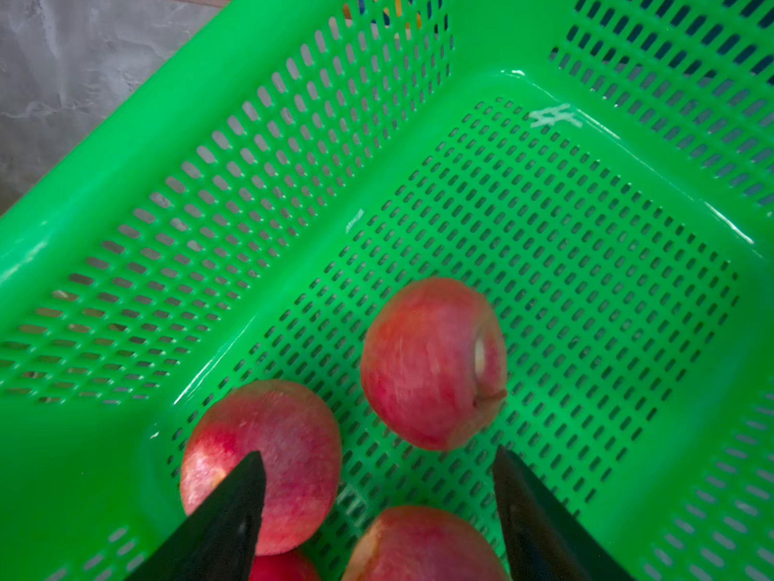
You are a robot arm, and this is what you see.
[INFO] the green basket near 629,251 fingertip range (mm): 166
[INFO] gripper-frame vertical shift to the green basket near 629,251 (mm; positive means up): 25
